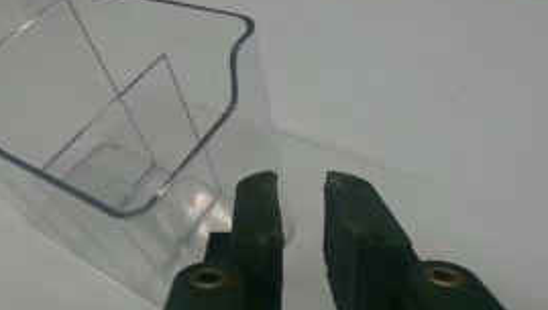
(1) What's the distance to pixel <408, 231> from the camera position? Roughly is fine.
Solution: Its depth is about 18 centimetres.
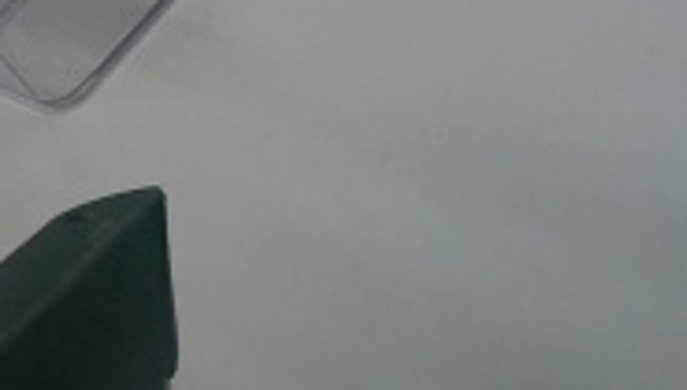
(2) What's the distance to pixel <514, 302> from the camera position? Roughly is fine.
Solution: Its depth is about 15 centimetres.
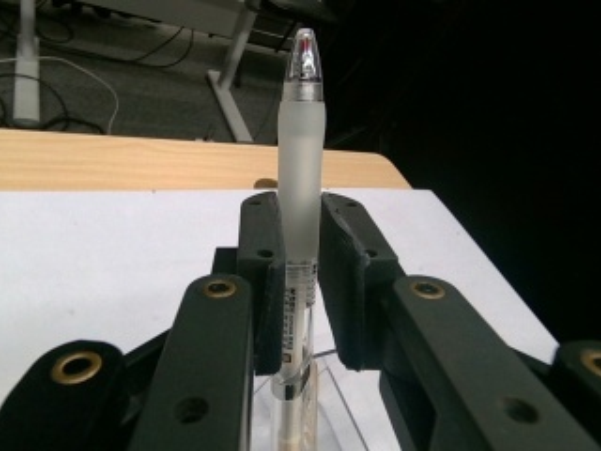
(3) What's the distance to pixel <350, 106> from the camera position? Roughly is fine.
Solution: Its depth is about 122 centimetres.
